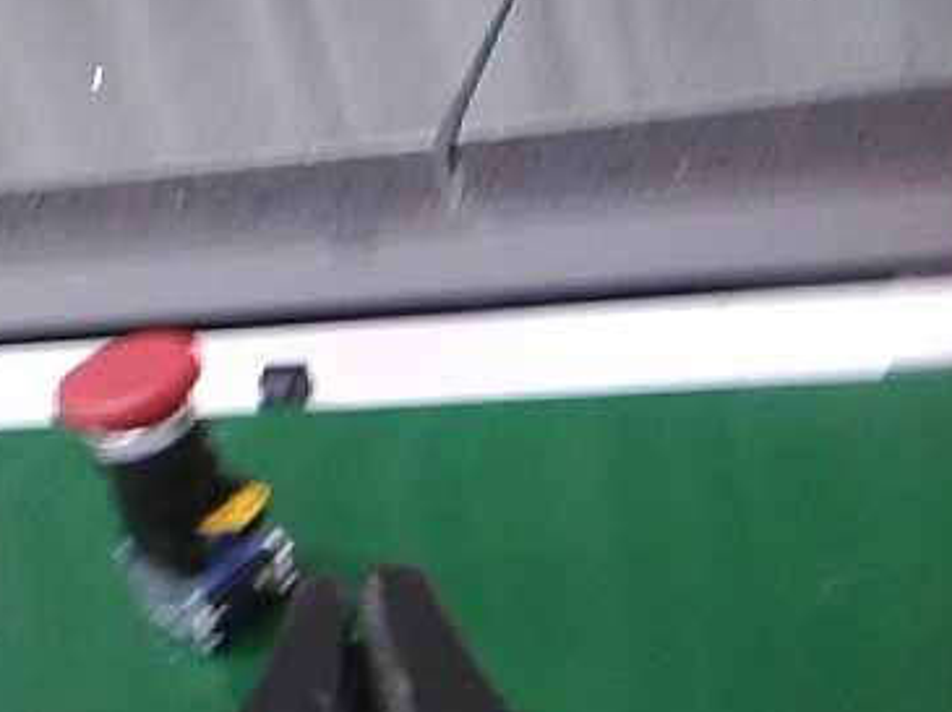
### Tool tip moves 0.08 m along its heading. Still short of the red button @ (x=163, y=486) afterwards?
yes

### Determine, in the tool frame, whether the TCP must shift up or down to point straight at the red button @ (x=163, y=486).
down

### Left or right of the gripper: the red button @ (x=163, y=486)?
left

